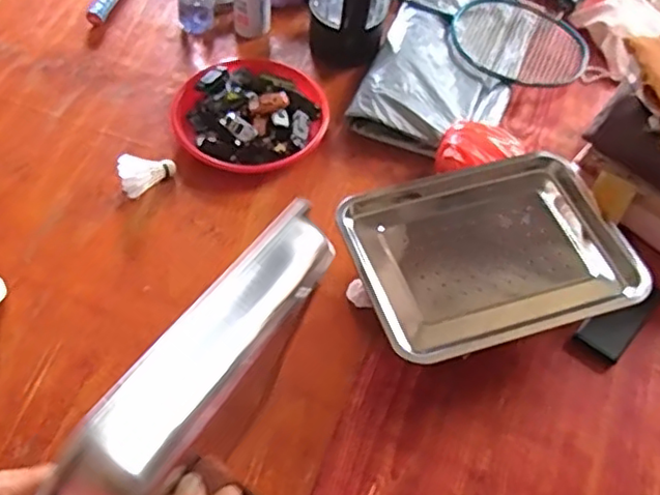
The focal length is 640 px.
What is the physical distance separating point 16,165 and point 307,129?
1.554ft

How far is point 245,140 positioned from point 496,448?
58.8cm

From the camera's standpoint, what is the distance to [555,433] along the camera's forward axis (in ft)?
2.69

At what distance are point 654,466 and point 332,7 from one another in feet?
2.82

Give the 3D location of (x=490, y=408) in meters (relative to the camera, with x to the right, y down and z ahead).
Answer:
(0.208, 0.212, 0.841)

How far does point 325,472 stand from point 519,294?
33.1cm

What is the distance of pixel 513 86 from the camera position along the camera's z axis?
1.19 meters

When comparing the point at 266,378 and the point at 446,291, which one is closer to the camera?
the point at 266,378

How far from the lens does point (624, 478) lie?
0.80 metres

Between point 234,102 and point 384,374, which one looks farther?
point 234,102

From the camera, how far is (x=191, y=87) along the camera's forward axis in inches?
43.26

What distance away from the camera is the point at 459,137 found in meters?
1.03

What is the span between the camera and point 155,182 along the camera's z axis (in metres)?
0.98

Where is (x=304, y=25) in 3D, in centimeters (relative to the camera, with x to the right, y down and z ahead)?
(-5.3, -40.6, 124.3)

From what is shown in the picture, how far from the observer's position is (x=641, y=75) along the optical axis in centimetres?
95.4

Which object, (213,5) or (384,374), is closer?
(384,374)

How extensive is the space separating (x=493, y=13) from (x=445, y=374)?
28.58 inches

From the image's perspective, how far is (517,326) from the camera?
2.621ft

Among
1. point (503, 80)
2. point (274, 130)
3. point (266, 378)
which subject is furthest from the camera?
point (503, 80)

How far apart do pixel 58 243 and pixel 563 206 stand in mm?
728

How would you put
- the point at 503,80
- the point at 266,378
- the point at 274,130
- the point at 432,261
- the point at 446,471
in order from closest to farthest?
the point at 266,378, the point at 446,471, the point at 432,261, the point at 274,130, the point at 503,80

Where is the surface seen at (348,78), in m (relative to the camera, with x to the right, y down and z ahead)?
(0.028, -0.291, 1.171)

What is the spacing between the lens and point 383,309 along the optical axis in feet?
2.63
